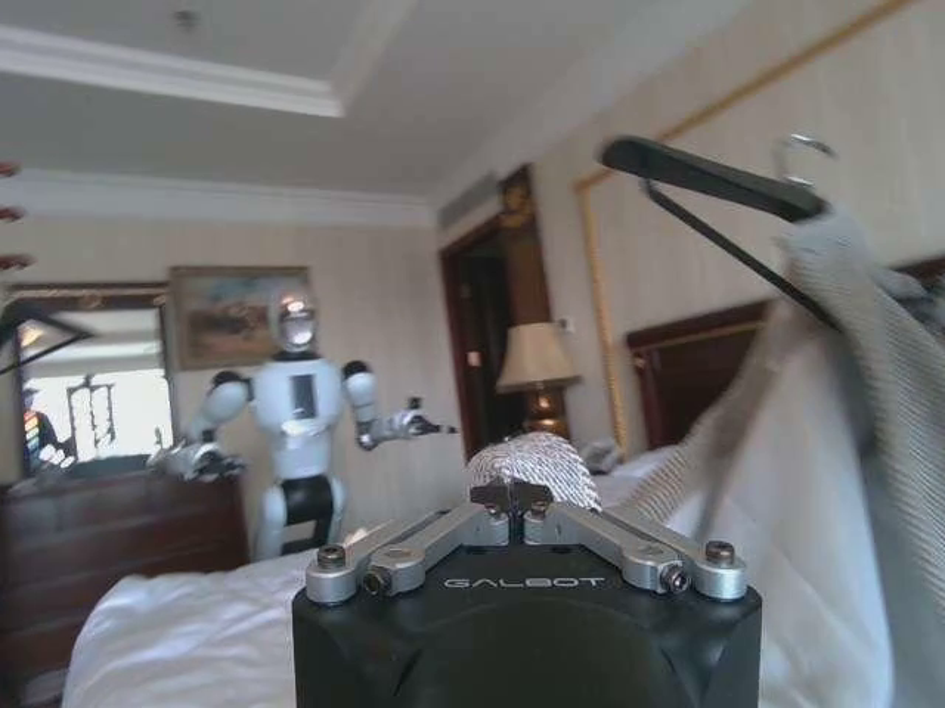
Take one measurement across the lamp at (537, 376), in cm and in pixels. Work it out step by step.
True span ~ 34.6 cm
Edge pixels: (503, 371), (571, 382)
Apparent span = sqrt((571 - 503)**2 + (382 - 371)**2) = 69 px
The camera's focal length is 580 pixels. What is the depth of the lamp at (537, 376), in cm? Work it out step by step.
Depth = focal length * true span / apparent span = 580 * 34.6 / 69 = 290.8 cm
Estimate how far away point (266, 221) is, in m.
3.677
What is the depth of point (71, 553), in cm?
257.3
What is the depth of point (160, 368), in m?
3.215
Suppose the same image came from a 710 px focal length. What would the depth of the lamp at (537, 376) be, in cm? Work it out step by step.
Depth = focal length * true span / apparent span = 710 * 34.6 / 69 = 356.0 cm
